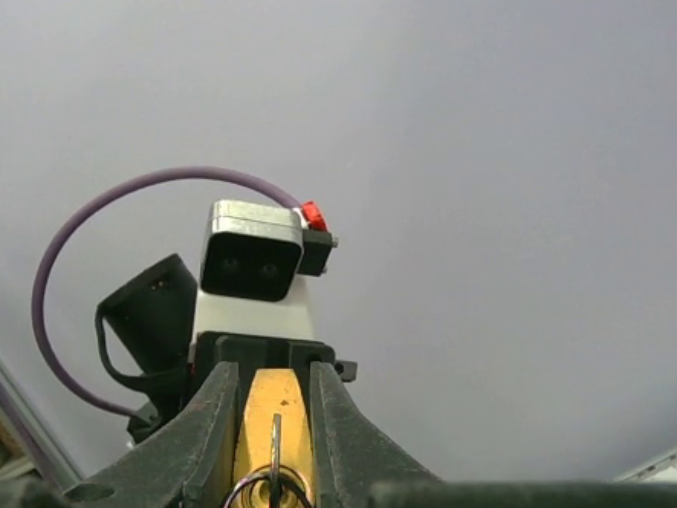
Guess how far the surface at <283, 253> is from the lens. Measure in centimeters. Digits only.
26.1
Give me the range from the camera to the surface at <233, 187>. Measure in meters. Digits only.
0.658
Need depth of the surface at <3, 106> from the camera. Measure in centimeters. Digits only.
60.5
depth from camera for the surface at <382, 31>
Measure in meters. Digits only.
0.654
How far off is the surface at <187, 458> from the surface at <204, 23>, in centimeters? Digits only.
60.9
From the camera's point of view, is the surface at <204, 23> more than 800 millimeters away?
No
